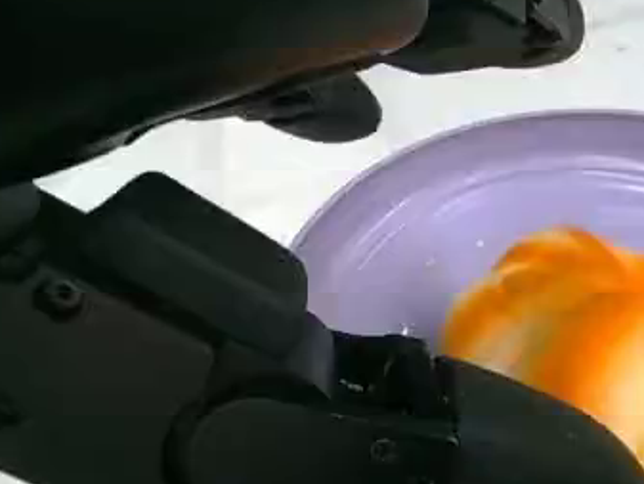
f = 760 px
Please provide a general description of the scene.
Black mechanical gripper parts occupy the left side and the upper and lower portions of the view. Beyond them, a light purple dish holding a blurry orange and white item rests on a pale surface.
What's the camera depth reading for the surface at 411,264?
26.9 cm
how far away is the plate near 583,163 from the camera in this shot
28.2 cm
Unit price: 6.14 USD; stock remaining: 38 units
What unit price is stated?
The stated unit price is 6.14 USD.
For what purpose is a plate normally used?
Holding or serving food.
Between the surface at 635,23 and the plate near 583,163, what's the distance?
15.6 cm
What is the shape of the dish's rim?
The rim of the dish is curved and appears round.
Give me the range from the camera to the surface at 396,230.
27.8 cm
